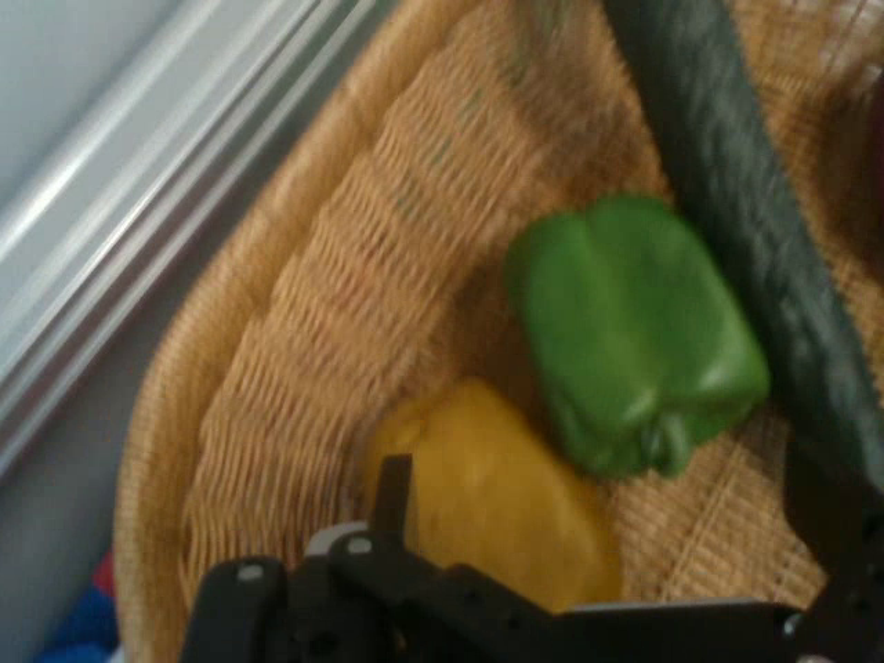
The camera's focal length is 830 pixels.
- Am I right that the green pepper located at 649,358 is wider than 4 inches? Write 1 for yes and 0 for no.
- 0
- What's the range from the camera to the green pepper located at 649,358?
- about 9.1 inches
